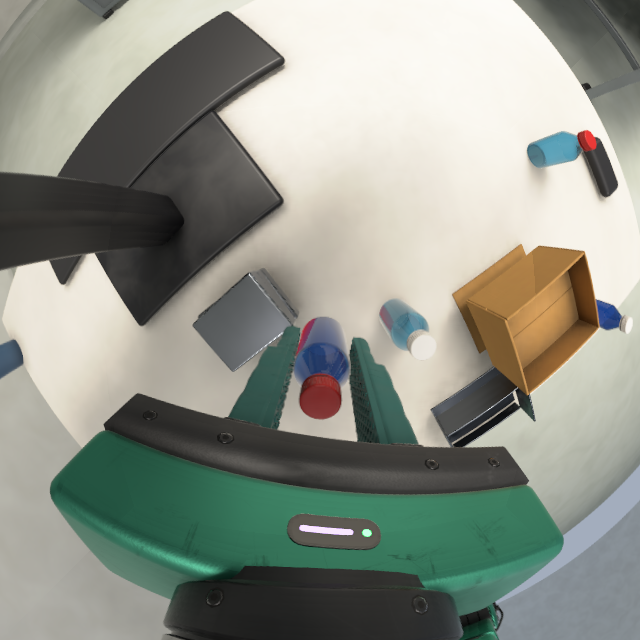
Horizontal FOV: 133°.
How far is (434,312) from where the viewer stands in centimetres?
32.3

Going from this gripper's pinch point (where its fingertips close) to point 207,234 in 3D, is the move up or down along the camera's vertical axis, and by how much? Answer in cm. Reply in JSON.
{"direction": "up", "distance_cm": 11.9}

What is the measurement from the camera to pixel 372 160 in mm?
275

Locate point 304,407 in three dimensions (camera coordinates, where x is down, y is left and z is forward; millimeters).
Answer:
(49, 9, 148)

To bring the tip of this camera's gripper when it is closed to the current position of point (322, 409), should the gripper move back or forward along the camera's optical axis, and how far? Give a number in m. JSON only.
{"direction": "back", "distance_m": 0.059}

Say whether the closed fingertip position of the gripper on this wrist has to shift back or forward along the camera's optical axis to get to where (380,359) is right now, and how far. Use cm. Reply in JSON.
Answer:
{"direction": "forward", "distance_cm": 13.5}

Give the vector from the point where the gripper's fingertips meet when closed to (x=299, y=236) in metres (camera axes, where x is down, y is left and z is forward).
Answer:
(-0.115, 0.027, 0.095)

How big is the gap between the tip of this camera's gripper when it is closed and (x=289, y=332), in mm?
34

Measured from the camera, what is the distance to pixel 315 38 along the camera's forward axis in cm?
22.3

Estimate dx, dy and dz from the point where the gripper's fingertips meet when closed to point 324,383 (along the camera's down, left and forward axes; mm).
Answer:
(14, 1, -61)

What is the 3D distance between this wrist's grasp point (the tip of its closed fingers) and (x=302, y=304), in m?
0.13

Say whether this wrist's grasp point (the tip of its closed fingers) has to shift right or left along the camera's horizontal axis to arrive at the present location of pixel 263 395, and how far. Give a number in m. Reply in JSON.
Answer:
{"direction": "left", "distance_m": 0.026}

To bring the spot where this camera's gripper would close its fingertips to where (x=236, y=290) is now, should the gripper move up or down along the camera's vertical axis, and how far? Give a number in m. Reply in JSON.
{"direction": "up", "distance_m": 0.049}

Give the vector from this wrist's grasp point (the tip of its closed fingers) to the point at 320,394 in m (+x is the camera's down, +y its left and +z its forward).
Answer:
(0.020, 0.003, -0.062)

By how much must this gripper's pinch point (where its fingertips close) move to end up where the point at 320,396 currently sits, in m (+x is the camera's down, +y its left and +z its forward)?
(0.021, 0.003, -0.062)

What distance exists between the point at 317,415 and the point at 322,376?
0.02 m

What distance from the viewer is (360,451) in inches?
2.79

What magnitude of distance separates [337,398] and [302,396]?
0.02 metres

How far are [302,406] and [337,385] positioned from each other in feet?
0.07

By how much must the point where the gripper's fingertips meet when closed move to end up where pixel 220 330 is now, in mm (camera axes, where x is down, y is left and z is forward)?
(-9, 107, 66)
